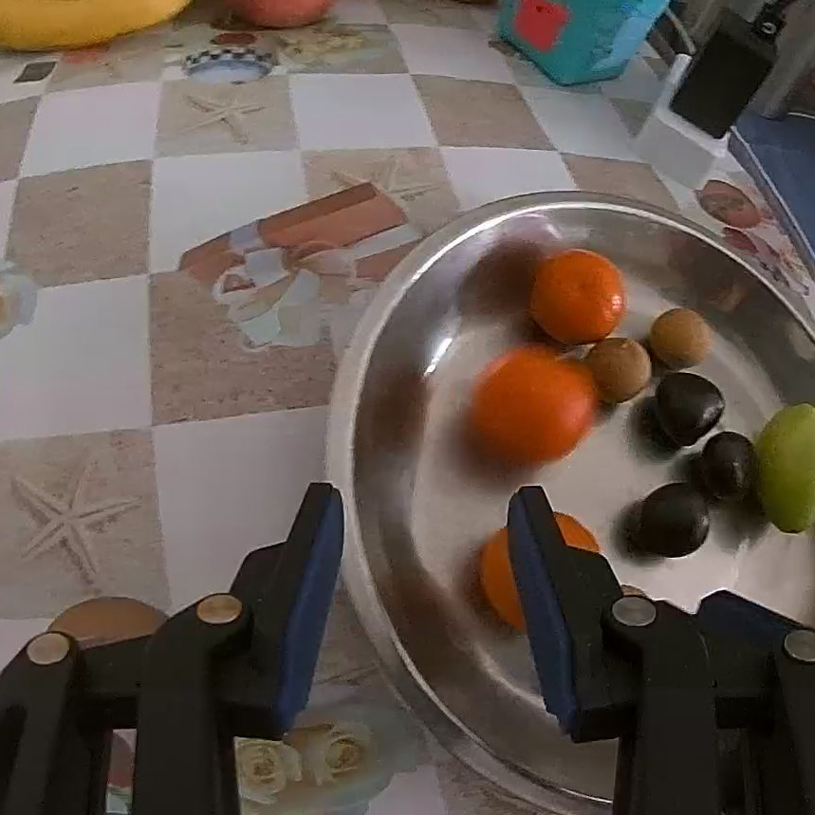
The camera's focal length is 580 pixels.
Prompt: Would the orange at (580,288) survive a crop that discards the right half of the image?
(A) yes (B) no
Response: B

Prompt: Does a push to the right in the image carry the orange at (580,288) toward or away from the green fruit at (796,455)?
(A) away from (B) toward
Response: B

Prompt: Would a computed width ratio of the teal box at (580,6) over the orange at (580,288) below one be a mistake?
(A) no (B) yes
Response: B

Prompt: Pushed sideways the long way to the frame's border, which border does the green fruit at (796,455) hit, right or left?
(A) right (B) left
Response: B

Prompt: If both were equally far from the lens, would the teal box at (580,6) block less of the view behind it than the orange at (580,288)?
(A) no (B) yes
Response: A

